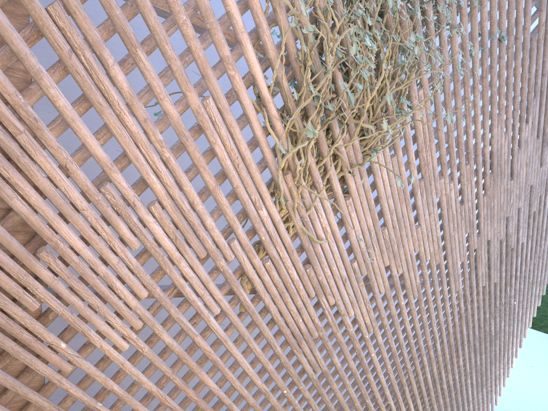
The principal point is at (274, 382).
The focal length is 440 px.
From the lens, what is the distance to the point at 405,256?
231cm

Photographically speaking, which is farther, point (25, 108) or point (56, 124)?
point (56, 124)

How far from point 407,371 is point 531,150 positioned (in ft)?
5.25

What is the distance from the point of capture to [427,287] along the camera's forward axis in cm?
261

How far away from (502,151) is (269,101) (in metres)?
1.83

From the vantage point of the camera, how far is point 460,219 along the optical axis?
99.5 inches

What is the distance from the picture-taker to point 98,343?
1318 mm

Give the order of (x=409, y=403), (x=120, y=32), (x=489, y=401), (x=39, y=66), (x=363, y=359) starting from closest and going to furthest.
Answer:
(x=39, y=66), (x=120, y=32), (x=363, y=359), (x=409, y=403), (x=489, y=401)

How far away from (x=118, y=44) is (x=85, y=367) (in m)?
1.96

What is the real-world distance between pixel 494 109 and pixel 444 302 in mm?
1067

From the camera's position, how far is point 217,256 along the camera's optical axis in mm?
1482

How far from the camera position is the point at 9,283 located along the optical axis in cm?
109

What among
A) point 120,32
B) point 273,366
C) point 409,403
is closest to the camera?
point 120,32

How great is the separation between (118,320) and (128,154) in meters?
0.46

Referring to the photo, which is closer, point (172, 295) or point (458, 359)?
point (172, 295)

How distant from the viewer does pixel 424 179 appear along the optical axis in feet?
7.02

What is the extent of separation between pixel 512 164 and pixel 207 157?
89.2 inches

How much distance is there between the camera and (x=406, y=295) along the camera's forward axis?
260 centimetres

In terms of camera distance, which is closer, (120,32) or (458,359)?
(120,32)

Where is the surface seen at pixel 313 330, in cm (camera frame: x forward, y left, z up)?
(201, -18, 24)

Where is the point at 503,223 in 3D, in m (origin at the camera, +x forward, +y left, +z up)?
(2.98, -1.56, 1.08)

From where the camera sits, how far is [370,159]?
1769 mm

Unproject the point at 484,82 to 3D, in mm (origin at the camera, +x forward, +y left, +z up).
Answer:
(2157, -1029, 1472)
